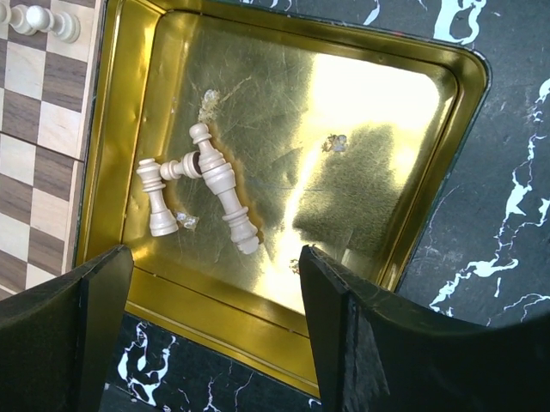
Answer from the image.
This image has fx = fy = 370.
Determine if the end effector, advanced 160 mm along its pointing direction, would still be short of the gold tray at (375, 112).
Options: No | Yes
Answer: No
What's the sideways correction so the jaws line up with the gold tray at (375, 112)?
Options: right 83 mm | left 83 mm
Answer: right 83 mm
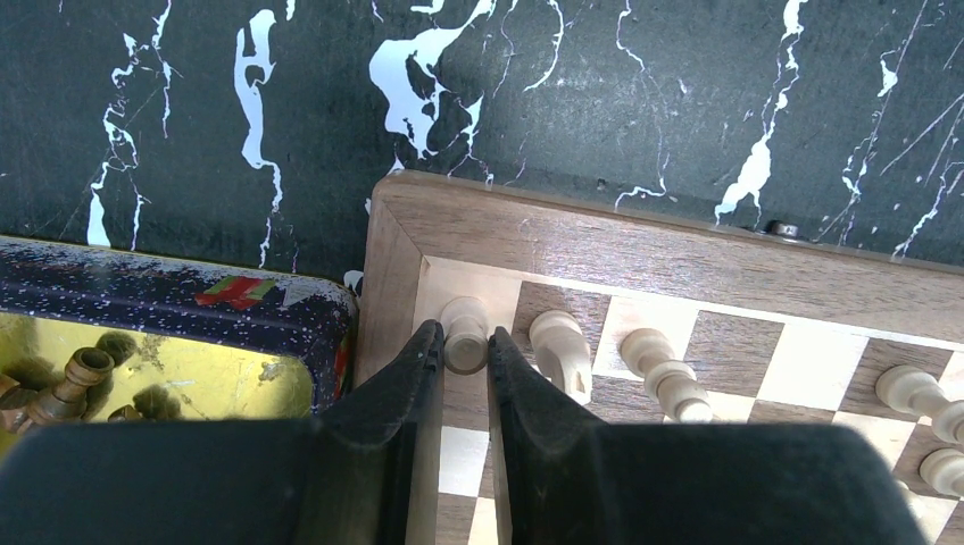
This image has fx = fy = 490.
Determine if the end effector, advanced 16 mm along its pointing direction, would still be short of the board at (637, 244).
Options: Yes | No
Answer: Yes
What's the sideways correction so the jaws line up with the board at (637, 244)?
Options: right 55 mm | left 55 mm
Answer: right 55 mm
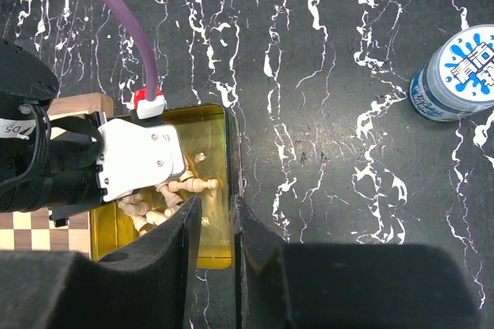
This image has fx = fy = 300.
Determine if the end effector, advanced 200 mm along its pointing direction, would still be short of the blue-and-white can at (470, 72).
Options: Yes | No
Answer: No
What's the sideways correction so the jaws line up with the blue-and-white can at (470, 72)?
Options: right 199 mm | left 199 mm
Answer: right 199 mm
